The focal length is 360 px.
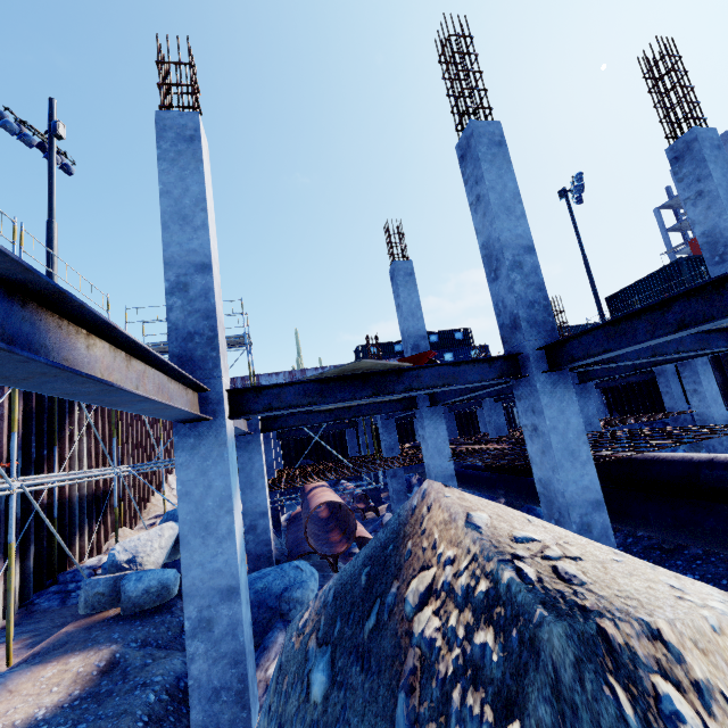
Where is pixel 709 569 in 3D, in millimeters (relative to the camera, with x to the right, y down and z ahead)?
(5876, 3495, 6195)

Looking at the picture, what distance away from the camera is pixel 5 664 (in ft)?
20.4

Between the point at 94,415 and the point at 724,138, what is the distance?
280 feet

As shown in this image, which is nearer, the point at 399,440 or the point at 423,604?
the point at 423,604

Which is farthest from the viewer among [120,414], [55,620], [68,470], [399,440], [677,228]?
[677,228]

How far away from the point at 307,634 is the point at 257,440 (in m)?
7.08

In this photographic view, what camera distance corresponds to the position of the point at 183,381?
12.4 ft

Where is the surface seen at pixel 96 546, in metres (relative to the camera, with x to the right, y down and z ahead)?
(-8.96, 6.11, 12.18)

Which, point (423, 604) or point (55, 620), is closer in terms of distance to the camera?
point (423, 604)

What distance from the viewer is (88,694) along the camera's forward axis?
4578 mm

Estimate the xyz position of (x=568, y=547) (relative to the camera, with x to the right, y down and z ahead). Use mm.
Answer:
(955, 859, 1702)

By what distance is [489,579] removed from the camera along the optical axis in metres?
1.55

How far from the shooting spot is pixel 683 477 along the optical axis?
582 cm

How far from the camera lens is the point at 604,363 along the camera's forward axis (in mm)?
6070

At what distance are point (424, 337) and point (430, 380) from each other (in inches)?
216

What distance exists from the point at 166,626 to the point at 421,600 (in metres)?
6.71

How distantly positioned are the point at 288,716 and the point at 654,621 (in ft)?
7.52

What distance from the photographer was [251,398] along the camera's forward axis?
4891 mm

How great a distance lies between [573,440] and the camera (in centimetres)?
534

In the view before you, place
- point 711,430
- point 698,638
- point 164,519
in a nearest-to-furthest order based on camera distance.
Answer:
point 698,638 < point 711,430 < point 164,519

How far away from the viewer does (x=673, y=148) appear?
7.78 metres

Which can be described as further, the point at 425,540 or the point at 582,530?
the point at 582,530

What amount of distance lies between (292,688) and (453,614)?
157 centimetres
